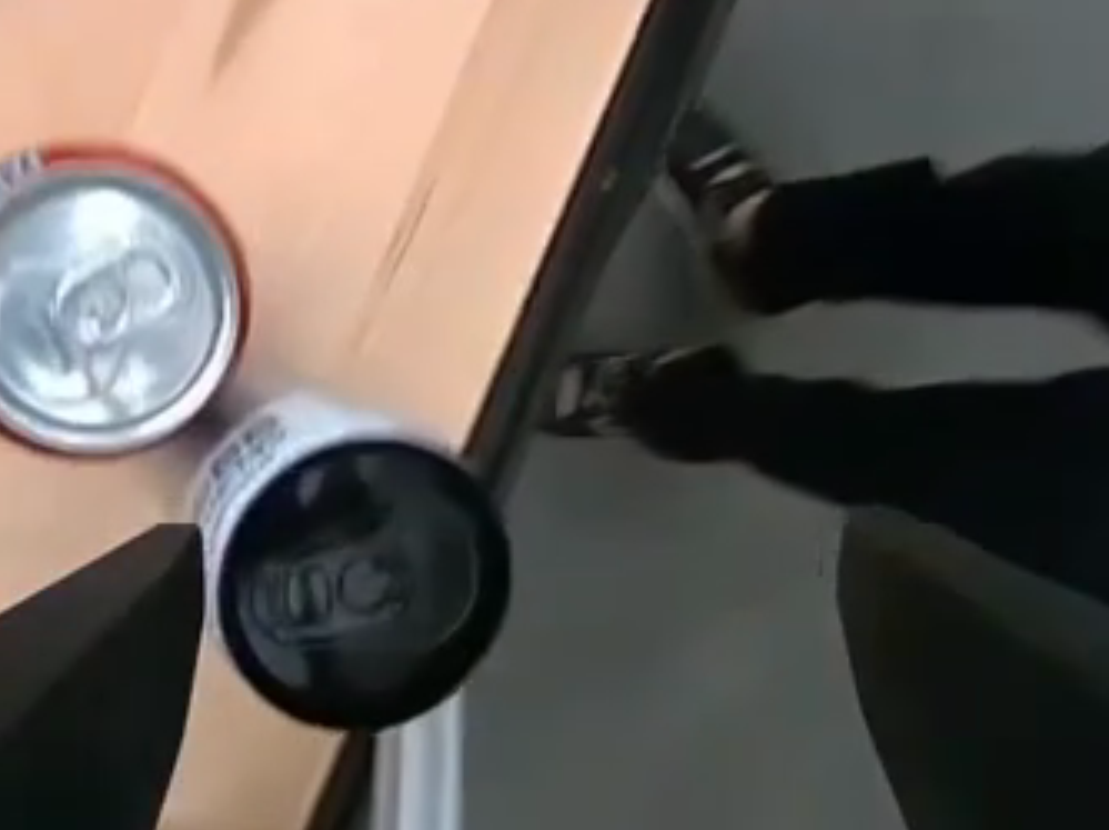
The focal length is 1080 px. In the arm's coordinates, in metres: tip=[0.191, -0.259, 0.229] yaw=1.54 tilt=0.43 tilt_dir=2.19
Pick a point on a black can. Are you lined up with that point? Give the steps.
Black can: pixel (358, 578)
Where the gripper would land: (296, 454)
Gap right in the picture ≈ 0.012 m
Gap up in the picture ≈ -0.024 m
Picture right, in the arm's axes = (cos(yaw), sin(yaw)) = (cos(1.54), sin(1.54)) = (0.031, 1.000)
Picture up, in the arm's axes = (-sin(yaw), cos(yaw)) = (-1.000, 0.031)
Move = gap right * picture right + gap up * picture up = 0.012 * (0.031, 1.000) + (-0.024) * (-1.000, 0.031) = (0.024, 0.011) m
New position = tip + move = (0.191, -0.259) + (0.024, 0.011) = (0.215, -0.248) m
Length of the move = sqrt(0.024^2 + 0.011^2) = 0.026 m
Lined up (within 0.02 m)? 0.026 >= 0.02, so no
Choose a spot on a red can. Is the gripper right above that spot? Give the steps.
Red can: pixel (88, 305)
Where the gripper would land: (296, 454)
Gap right in the picture ≈ -0.032 m
Gap up in the picture ≈ 0.026 m
Picture right, in the arm's axes = (cos(yaw), sin(yaw)) = (cos(1.54), sin(1.54)) = (0.031, 1.000)
Picture up, in the arm's axes = (-sin(yaw), cos(yaw)) = (-1.000, 0.031)
Move = gap right * picture right + gap up * picture up = -0.032 * (0.031, 1.000) + 0.026 * (-1.000, 0.031) = (-0.027, -0.031) m
New position = tip + move = (0.191, -0.259) + (-0.027, -0.031) = (0.164, -0.290) m
Length of the move = sqrt((-0.027)^2 + (-0.031)^2) = 0.041 m
Lined up (within 0.02 m)? 0.041 >= 0.02, so no
